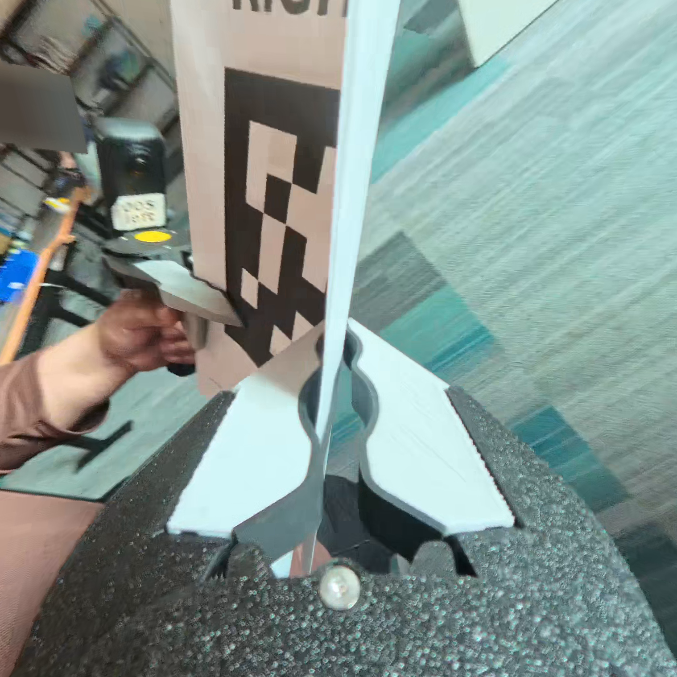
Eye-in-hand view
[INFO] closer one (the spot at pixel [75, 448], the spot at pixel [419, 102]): The spot at pixel [419, 102].
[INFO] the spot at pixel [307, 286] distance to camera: 0.17 m.
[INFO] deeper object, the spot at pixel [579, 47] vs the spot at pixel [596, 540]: The spot at pixel [579, 47].
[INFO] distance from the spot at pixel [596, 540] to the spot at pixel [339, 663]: 0.05 m.
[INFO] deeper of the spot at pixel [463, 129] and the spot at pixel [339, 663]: The spot at pixel [463, 129].
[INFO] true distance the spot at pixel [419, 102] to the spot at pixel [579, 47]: 0.80 m.
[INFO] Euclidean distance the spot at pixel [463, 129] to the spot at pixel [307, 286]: 2.10 m.
